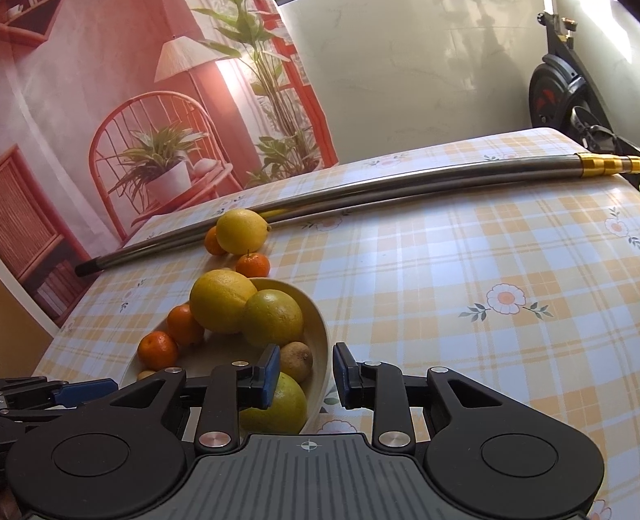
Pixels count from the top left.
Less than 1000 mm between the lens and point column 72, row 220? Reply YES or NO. YES
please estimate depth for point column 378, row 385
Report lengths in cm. ~8.1 cm
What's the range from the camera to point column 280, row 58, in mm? ~974 mm
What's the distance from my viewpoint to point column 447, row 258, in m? ~0.248 m
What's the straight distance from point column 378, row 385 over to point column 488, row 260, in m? ~0.197 m
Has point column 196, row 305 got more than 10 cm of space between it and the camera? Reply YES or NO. YES
